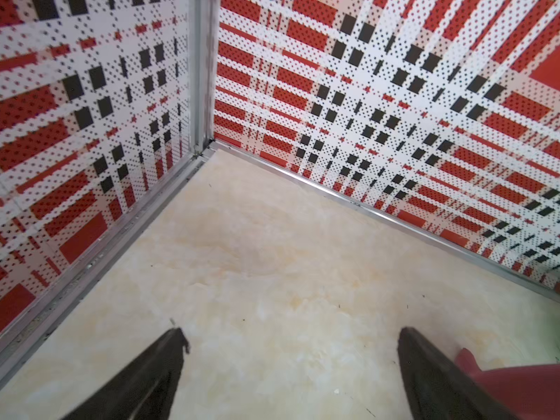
the spot at (263, 121) rearward offset from the spot at (89, 190) ... 17.4 centimetres
the spot at (71, 146) rearward offset from the spot at (74, 405) ... 4.7 centimetres
the spot at (549, 213) rearward offset from the spot at (15, 58) ... 25.2 centimetres
the spot at (435, 128) observed depth ... 41.9 centimetres
d(the spot at (15, 58), the spot at (89, 190)) ... 16.2 centimetres
